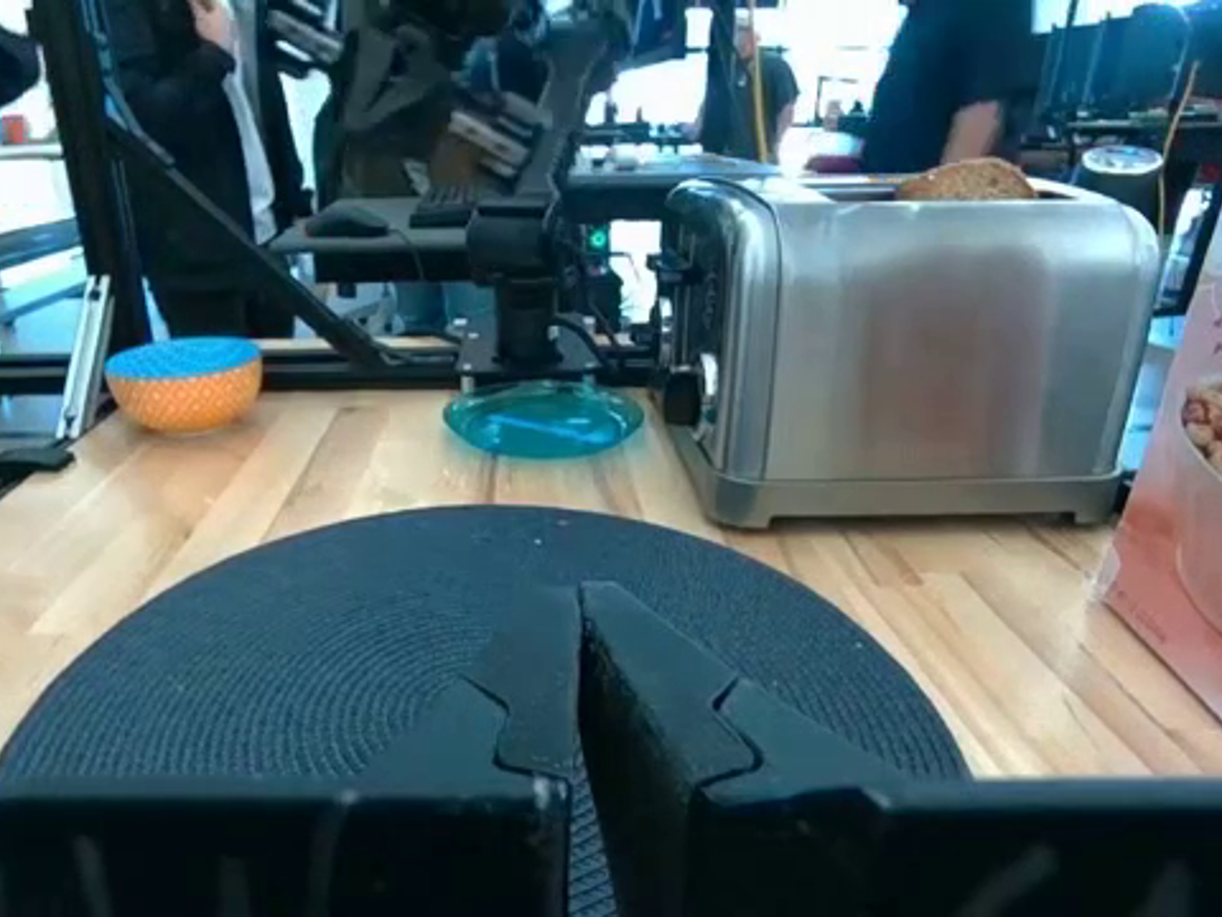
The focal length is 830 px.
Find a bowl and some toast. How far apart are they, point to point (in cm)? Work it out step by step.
Bowl: pixel (187, 380), depth ≈ 62.8 cm
Toast: pixel (978, 179), depth ≈ 47.7 cm
Difference in the image plane ≈ 53.0 cm
Depth difference = 62.8 - 47.7 = 15.1 cm
Straight-line distance = sqrt(difference in the image plane^2 + depth difference^2) = sqrt(53.0^2 + 15.1^2) = 55.1 cm
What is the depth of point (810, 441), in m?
0.48
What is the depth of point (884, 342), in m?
0.46
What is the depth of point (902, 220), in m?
0.45
